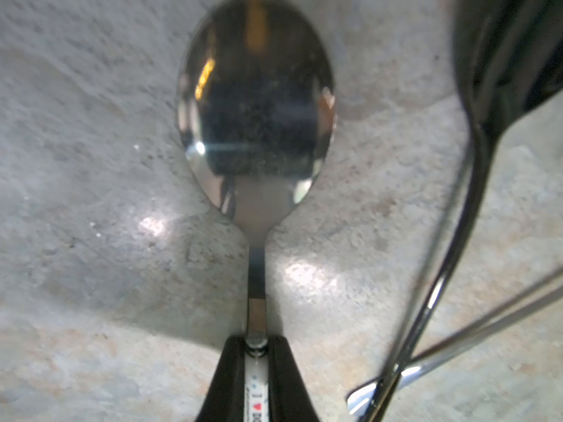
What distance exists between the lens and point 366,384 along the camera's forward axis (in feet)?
0.376

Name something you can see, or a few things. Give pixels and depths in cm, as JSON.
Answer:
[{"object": "white-handled spoon", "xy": [255, 109], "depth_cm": 5.7}]

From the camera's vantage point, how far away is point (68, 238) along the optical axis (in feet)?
0.218

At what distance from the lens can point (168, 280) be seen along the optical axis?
3.05 inches

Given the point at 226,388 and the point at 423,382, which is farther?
the point at 423,382

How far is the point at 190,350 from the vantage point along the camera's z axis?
0.092 meters

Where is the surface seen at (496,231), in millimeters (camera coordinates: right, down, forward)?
(73, 7, 89)

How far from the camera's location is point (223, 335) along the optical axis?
0.091m

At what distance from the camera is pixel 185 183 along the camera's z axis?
0.216 ft

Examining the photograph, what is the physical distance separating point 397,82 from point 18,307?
13.7 cm

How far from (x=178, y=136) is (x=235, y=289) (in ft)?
0.168

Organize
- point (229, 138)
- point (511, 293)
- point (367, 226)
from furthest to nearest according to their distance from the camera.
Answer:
1. point (511, 293)
2. point (367, 226)
3. point (229, 138)

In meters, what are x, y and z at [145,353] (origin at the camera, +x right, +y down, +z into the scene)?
(-0.055, 0.054, 0.089)

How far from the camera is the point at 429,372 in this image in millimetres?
117

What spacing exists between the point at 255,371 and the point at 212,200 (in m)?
0.061

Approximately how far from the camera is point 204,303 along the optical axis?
0.274 ft

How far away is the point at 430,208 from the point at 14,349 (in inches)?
6.23

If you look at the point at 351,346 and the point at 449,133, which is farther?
the point at 351,346
